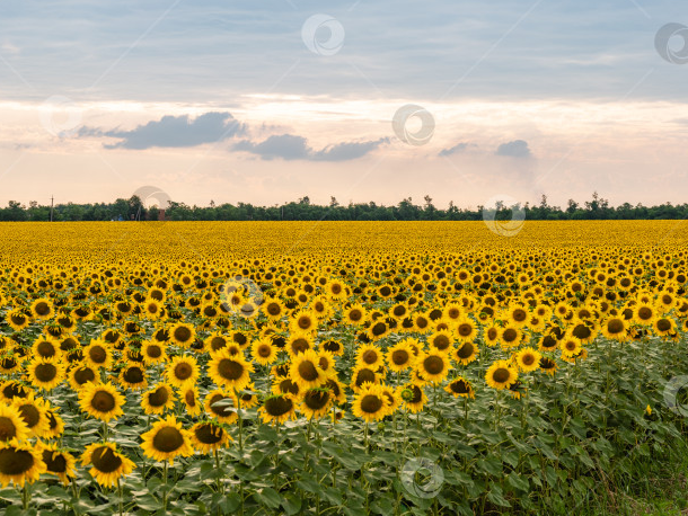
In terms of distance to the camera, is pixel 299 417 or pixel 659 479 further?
pixel 659 479

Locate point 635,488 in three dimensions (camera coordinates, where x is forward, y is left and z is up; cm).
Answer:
(864, -333, -264)

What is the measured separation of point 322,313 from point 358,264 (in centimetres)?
1093

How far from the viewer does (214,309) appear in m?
10.8

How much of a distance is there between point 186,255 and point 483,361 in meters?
25.5

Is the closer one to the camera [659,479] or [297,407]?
[297,407]

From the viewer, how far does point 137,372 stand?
7108 millimetres

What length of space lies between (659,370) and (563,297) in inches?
128

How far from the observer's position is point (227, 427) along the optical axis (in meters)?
6.09

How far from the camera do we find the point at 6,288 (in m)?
14.2

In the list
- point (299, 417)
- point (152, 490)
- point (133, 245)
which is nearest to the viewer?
point (152, 490)

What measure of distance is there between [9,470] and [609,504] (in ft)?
20.5

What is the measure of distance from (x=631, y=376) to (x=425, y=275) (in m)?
7.15

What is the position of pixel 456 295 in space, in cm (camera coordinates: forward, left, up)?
(1396, -212, -71)

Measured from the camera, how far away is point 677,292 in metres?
14.6

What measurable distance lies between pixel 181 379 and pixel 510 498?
359cm

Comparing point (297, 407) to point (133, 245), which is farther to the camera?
point (133, 245)

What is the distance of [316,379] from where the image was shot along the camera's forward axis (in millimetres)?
5906

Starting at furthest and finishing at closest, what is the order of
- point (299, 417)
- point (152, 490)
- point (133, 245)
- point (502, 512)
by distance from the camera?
1. point (133, 245)
2. point (502, 512)
3. point (299, 417)
4. point (152, 490)

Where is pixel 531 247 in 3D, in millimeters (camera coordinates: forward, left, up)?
(39790, -10100, 593)

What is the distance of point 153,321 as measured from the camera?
11.1 metres

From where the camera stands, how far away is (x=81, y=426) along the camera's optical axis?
643cm

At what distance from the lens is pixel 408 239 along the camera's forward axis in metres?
51.0
